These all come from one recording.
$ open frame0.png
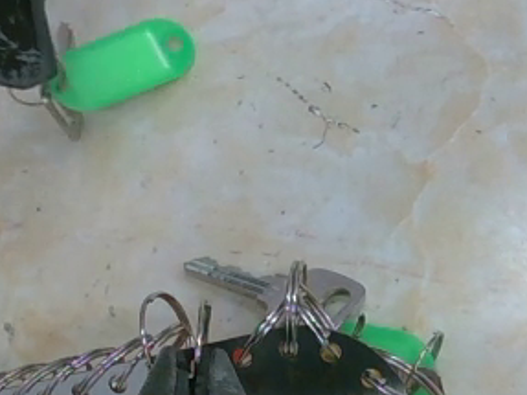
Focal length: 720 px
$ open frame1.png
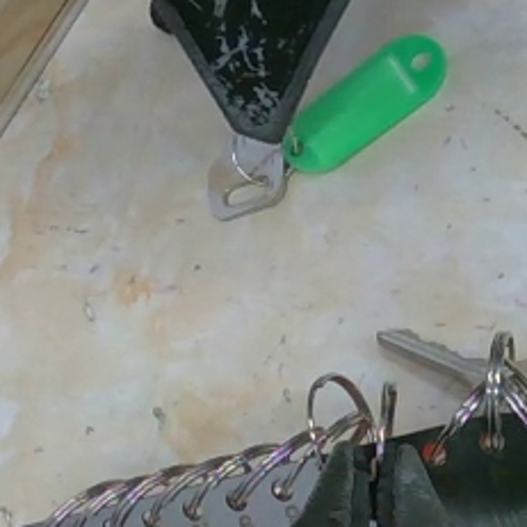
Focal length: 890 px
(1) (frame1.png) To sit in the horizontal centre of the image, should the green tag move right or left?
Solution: Left.
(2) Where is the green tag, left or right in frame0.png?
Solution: Left.
